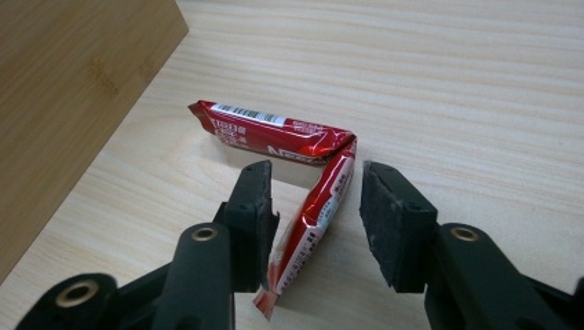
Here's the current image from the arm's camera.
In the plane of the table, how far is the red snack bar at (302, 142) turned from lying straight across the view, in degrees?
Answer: 20 degrees.
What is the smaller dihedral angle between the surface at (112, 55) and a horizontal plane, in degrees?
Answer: 89 degrees.
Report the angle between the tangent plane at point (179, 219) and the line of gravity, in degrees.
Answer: 90 degrees.
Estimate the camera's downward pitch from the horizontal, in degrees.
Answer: 60 degrees.
